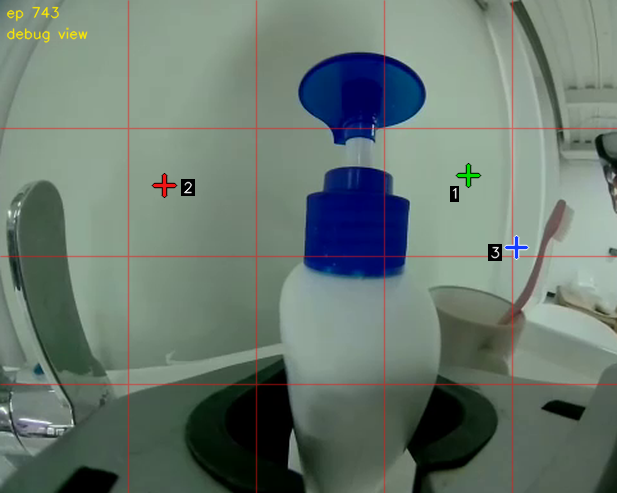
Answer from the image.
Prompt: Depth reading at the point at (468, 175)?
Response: 0.440 meters

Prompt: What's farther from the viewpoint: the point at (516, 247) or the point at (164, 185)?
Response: the point at (516, 247)

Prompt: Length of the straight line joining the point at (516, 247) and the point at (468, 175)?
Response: 0.579 meters

